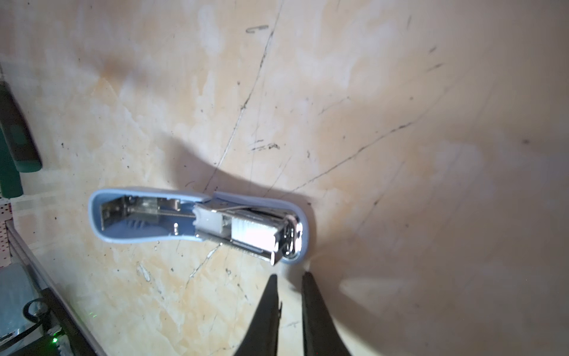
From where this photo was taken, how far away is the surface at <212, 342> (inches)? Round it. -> 6in
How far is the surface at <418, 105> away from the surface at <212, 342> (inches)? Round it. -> 7in
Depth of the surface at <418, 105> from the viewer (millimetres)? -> 69mm
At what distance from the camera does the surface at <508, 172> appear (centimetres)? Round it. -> 6cm
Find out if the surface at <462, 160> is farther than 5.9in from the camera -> nope
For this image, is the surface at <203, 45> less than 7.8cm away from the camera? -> nope
